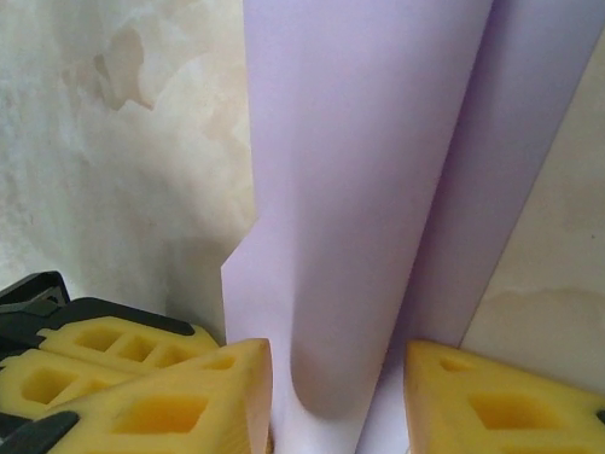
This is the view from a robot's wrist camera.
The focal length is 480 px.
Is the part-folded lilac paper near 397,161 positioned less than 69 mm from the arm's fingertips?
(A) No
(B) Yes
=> (B) Yes
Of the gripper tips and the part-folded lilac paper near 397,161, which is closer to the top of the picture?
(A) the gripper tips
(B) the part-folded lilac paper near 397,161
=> (B) the part-folded lilac paper near 397,161
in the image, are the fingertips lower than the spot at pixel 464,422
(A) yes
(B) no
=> (B) no
